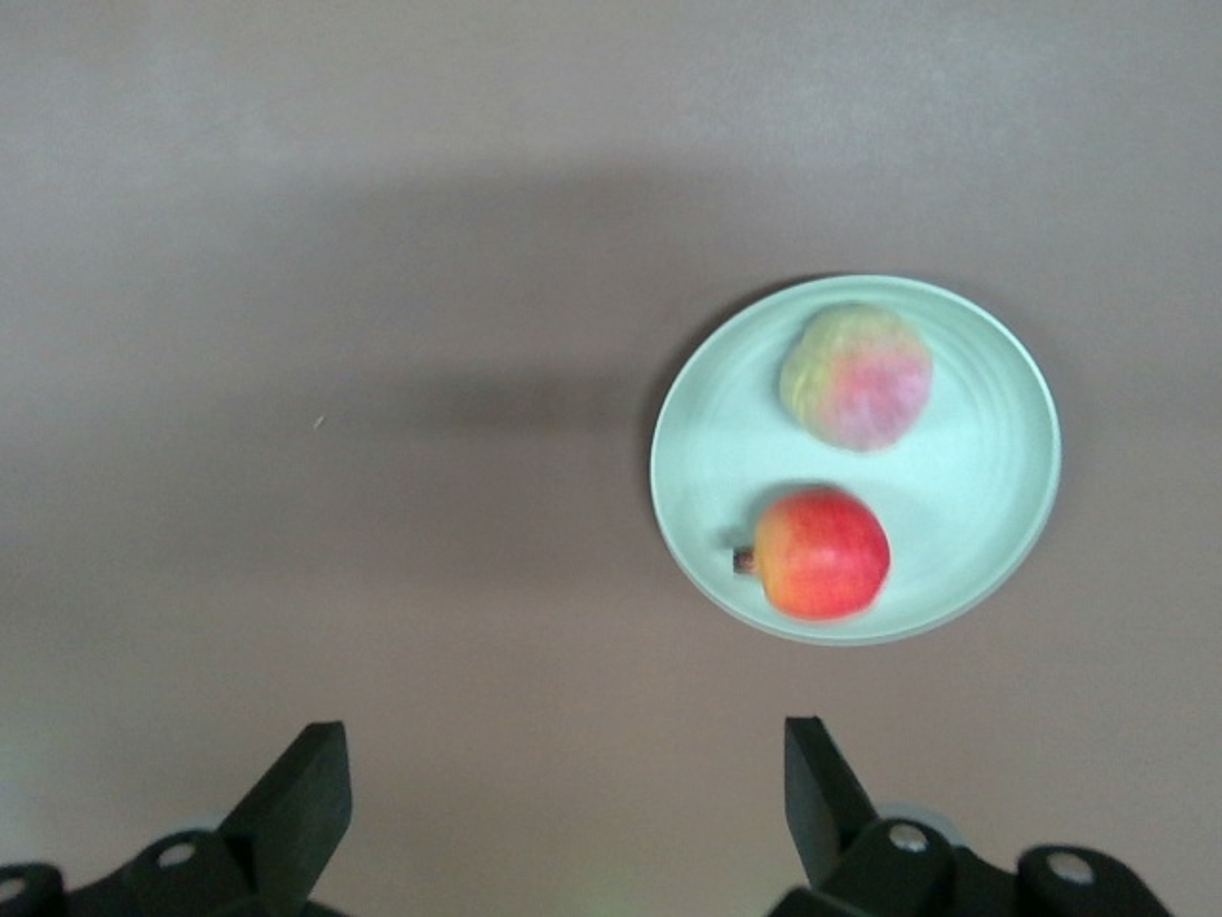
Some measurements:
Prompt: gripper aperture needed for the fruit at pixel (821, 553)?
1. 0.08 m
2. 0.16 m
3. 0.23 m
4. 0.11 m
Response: 1. 0.08 m

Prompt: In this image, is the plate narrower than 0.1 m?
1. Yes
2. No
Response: 2. No

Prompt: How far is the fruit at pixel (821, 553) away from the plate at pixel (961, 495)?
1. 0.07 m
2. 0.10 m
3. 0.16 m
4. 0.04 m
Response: 2. 0.10 m

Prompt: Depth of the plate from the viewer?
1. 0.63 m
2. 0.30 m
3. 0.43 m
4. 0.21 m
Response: 3. 0.43 m

